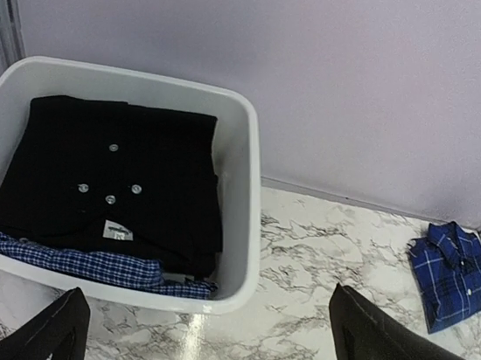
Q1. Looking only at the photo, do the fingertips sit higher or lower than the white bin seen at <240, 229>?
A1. lower

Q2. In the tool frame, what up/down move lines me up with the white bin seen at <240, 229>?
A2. down: 103 mm

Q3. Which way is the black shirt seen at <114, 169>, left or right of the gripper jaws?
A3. left

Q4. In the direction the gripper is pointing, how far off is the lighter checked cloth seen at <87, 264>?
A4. 105 mm

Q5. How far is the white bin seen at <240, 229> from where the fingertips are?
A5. 205 mm

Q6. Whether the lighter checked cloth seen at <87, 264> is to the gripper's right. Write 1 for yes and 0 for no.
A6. 0

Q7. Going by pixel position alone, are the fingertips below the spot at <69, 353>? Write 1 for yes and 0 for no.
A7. 0

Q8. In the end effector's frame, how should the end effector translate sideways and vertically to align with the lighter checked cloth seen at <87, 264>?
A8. left: 103 mm / down: 92 mm

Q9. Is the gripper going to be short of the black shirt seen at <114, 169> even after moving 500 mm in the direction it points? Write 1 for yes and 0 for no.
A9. 0

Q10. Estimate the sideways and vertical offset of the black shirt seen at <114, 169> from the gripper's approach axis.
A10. left: 117 mm / down: 76 mm

